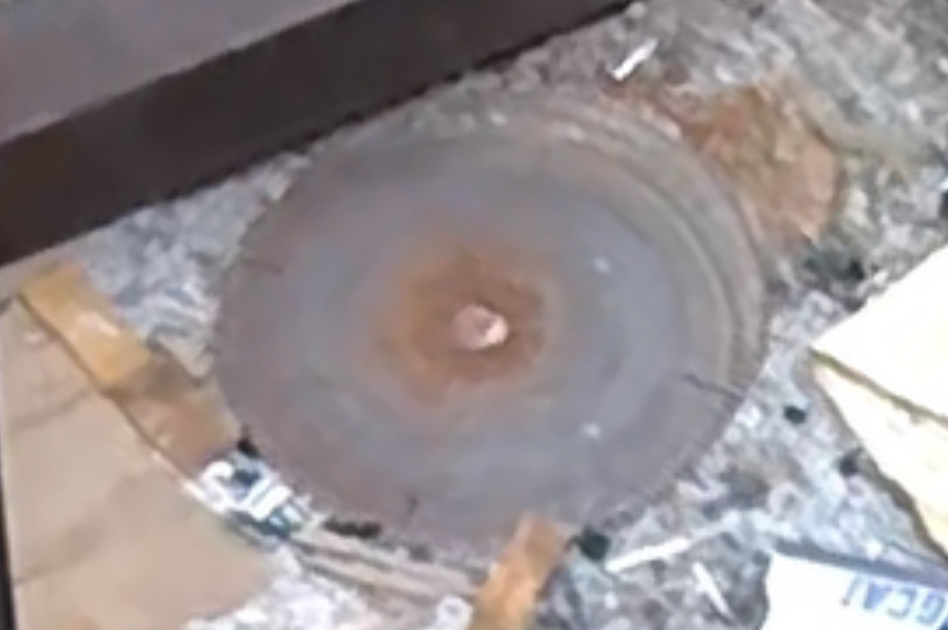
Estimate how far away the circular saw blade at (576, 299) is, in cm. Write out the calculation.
Opposite edges: (216, 326), (765, 326)
Actual size ≈ 25.8 cm
Apparent size = 765 - 216 = 549 px
Focal length ≈ 2170 px
Distance from the camera = focal length * actual size / apparent size = 2170 * 25.8 / 549 = 102.0 cm
